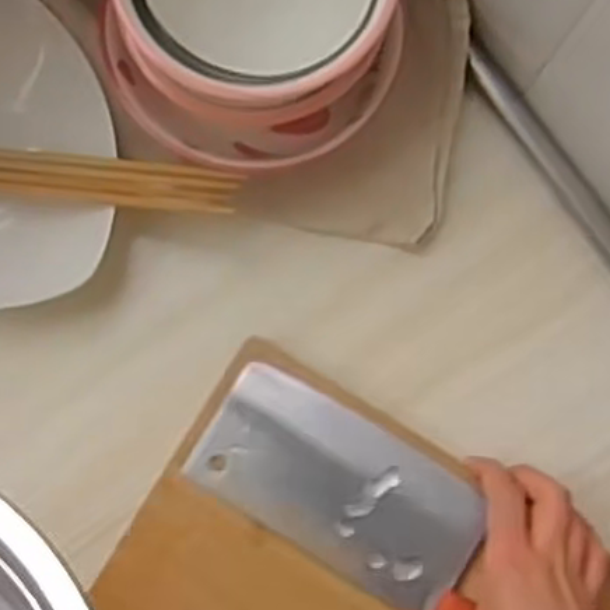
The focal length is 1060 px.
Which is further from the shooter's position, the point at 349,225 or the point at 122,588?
the point at 349,225

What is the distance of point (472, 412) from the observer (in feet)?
2.119

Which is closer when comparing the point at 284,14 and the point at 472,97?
the point at 284,14

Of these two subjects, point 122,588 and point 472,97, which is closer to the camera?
point 122,588

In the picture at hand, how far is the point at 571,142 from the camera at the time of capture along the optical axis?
26.12 inches

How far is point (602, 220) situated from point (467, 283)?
0.307ft

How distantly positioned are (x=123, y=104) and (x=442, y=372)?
25.0 cm

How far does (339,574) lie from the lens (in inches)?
24.21

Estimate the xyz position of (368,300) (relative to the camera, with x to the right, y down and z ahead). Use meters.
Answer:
(0.039, -0.003, 0.655)

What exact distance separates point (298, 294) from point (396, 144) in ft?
0.365

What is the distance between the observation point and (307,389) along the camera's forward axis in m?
0.631

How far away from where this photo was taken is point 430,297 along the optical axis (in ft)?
2.147

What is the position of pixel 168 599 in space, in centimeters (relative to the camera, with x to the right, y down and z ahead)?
(-7.9, 17.0, 60.5)

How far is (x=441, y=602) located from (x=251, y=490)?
0.127m

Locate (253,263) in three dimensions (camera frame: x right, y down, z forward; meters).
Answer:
(-0.032, -0.026, 0.661)

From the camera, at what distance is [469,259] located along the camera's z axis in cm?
65.7

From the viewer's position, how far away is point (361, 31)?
0.567 m

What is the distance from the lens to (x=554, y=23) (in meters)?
0.585

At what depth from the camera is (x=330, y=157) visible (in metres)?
0.667

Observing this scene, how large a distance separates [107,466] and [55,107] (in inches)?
8.54

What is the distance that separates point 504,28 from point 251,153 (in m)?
0.170
